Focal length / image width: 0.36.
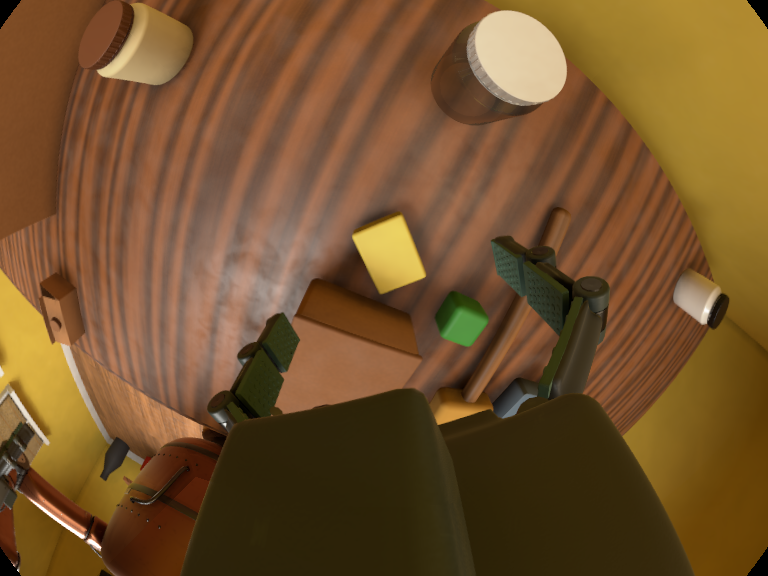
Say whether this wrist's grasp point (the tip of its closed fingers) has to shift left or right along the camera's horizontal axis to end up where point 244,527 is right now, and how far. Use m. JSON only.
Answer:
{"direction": "left", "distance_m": 0.018}

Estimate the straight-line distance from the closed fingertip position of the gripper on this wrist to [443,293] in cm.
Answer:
19.9

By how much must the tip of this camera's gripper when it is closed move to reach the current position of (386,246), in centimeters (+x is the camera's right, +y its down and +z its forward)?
(0.0, -4.8, 12.8)

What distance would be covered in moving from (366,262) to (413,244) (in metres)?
0.055

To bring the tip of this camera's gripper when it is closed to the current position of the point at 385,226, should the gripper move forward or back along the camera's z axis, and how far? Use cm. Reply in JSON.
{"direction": "forward", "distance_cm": 11.8}

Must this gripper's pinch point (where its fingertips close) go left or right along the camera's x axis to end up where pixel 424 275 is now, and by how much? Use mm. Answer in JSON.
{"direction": "right", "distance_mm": 43}

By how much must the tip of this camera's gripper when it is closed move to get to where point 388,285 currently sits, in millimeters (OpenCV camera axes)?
(2, -6, 149)

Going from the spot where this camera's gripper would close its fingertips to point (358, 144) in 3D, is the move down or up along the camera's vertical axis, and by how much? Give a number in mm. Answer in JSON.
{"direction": "up", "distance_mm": 158}

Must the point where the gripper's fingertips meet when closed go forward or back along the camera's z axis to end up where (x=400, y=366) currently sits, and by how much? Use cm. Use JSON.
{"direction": "forward", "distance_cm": 11.5}

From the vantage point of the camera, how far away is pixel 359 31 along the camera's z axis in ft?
0.695

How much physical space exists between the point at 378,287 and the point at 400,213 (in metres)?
0.088

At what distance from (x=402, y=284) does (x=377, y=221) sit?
0.254 ft

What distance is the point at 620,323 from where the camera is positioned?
40.0 centimetres

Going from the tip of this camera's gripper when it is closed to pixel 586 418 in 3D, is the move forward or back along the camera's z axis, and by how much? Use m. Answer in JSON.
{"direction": "back", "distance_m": 0.137}

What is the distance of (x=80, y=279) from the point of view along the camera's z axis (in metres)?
0.321

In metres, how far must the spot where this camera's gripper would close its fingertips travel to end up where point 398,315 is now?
0.176

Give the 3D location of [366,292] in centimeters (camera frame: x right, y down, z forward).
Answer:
(-2.2, 0.6, 35.2)

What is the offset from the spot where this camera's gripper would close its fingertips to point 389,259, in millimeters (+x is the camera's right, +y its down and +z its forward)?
(3, -35, 135)

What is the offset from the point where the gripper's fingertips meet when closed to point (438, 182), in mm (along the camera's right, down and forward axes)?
(58, -122, 122)

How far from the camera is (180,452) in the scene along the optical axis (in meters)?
0.477
